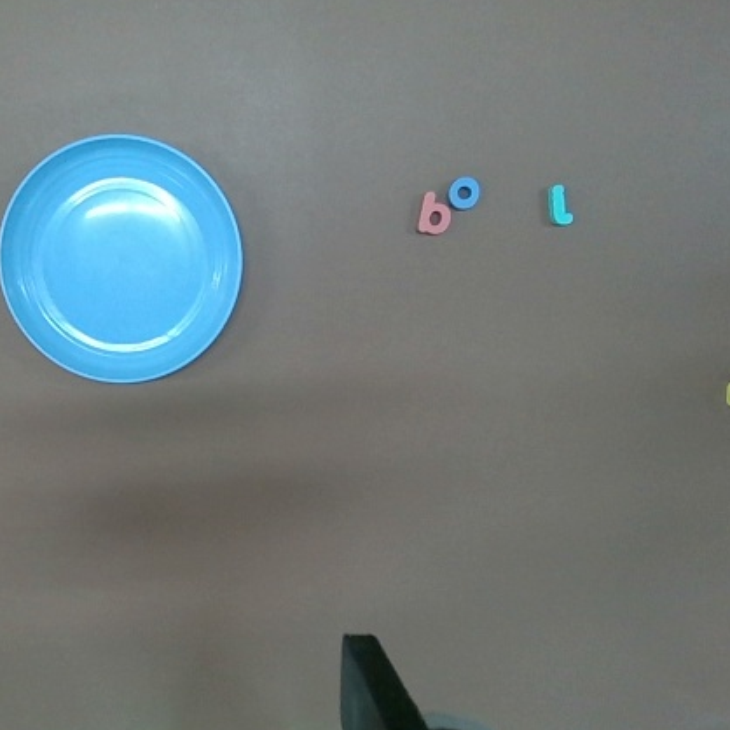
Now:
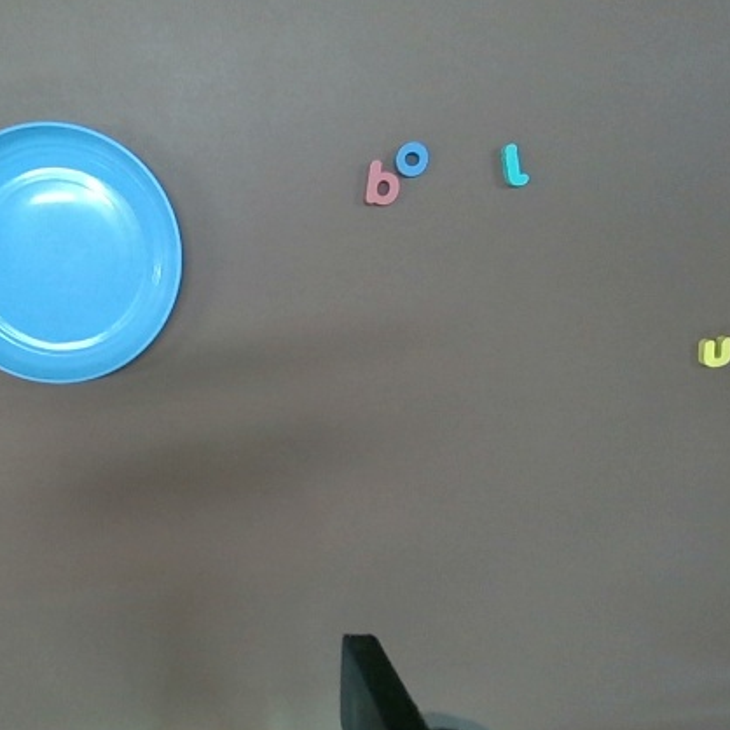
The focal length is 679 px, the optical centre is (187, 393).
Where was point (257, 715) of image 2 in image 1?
[276, 725]
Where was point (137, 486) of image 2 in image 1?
[178, 488]
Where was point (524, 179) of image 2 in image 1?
[569, 218]
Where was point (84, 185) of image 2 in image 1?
[153, 197]
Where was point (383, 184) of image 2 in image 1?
[435, 214]
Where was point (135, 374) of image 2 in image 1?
[185, 380]
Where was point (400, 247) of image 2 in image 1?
[447, 275]
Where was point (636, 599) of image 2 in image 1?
[656, 634]
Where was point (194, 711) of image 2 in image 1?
[215, 717]
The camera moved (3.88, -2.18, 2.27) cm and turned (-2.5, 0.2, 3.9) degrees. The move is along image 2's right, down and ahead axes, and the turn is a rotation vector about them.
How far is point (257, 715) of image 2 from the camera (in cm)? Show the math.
Same point in image 1: (276, 725)
Lens distortion: small
With the camera's turn undone = (276, 725) rotated by (2.5, -0.2, -3.9) degrees = (293, 682)
Parallax in x = 293 - 257 = 36 px
Pixels from centre = 293 - 187 = 106 px
Depth = (focal length * move right - pixels from centre * move ahead) / parallax = (679 * 3.88 - 106 * 2.27) / 36 = (2634.52 - 240.62) / 36 = 2393.9 / 36 = 66.5 cm
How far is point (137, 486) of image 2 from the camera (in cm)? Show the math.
Same point in image 1: (178, 488)
Lens distortion: small
With the camera's turn undone = (178, 488) rotated by (2.5, -0.2, -3.9) degrees = (181, 458)
Parallax in x = 181 - 137 = 44 px
Pixels from centre = 181 - 187 = -6 px
Depth = (focal length * move right - pixels from centre * move ahead) / parallax = (679 * 3.88 - (-6) * 2.27) / 44 = (2634.52 - (-13.62)) / 44 = 2648.14 / 44 = 60.2 cm
